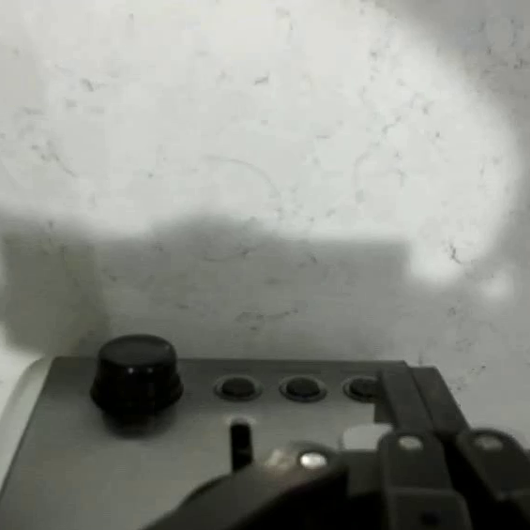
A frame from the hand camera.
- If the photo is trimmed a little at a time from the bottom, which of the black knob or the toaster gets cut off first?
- The toaster
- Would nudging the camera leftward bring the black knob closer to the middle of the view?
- Yes
